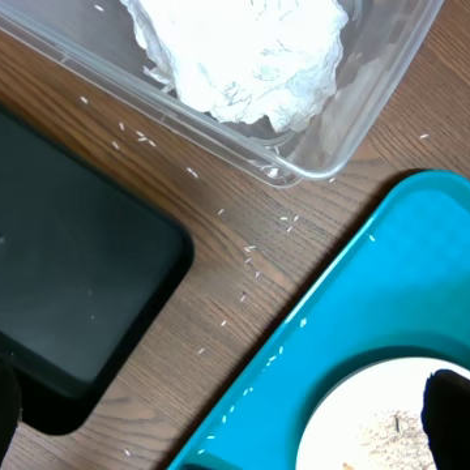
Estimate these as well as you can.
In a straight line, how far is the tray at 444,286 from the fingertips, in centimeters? It's 31.9 cm.
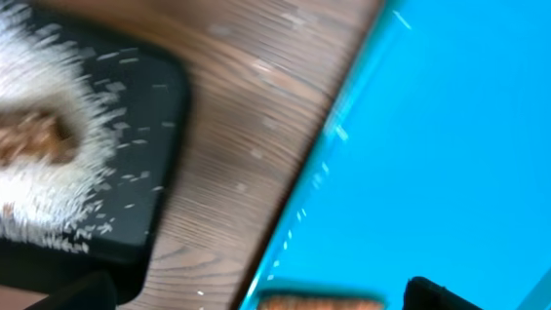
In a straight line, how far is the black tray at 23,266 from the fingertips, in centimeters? It's 25.0 cm.
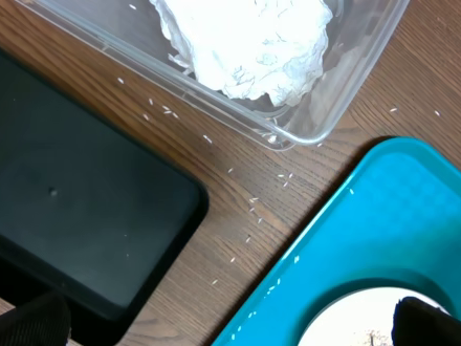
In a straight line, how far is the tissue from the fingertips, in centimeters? It's 26.5 cm.
